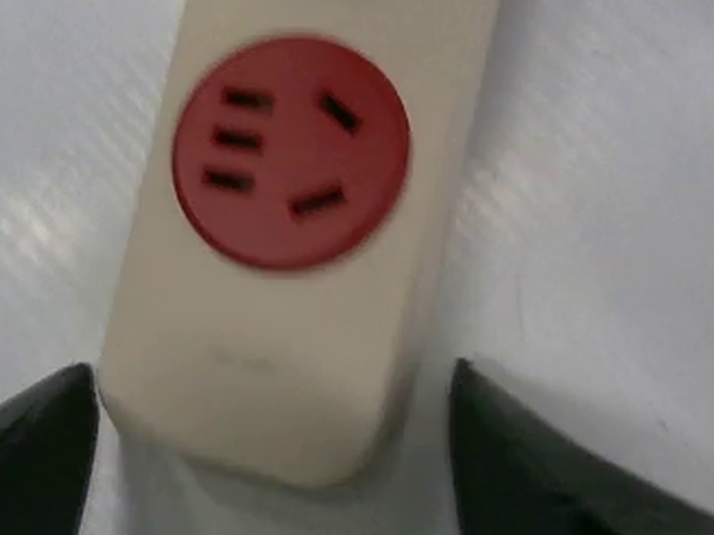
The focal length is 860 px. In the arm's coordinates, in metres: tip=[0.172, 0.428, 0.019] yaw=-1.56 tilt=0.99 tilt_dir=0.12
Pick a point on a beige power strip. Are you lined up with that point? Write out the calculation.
Beige power strip: at (269, 374)
Where the gripper would land if it went straight down: (268, 390)
Gap right in the picture ≈ 0.004 m
Gap up in the picture ≈ 0.003 m
Picture right, in the arm's axes = (cos(yaw), sin(yaw)) = (cos(-1.56), sin(-1.56)) = (0.011, -1.000)
Picture up, in the arm's axes = (-sin(yaw), cos(yaw)) = (1.000, 0.011)
Move = gap right × picture right + gap up × picture up = 0.004 × (0.011, -1.000) + 0.003 × (1.000, 0.011) = (0.003, -0.004) m
Goal = tip + move = (0.172, 0.428) + (0.003, -0.004) = (0.175, 0.424) m
Length of the move = √(0.003² + (-0.004)²) = 0.005 m
Lined up (within 0.02 m)? 0.005 < 0.02, so yes
